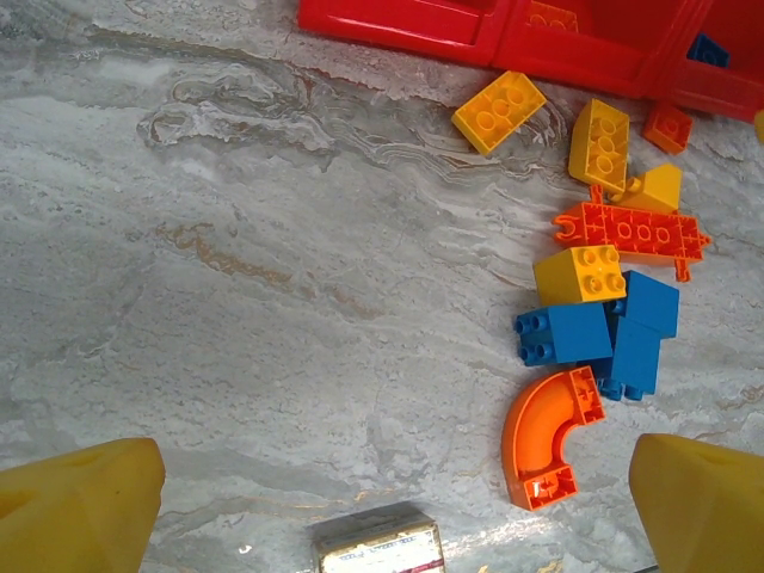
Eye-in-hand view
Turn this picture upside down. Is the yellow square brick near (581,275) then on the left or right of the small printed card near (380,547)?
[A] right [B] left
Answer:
B
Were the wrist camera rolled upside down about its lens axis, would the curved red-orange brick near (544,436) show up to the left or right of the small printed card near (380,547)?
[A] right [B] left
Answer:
B
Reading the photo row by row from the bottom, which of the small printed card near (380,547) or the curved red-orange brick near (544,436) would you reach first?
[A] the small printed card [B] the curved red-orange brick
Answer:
A
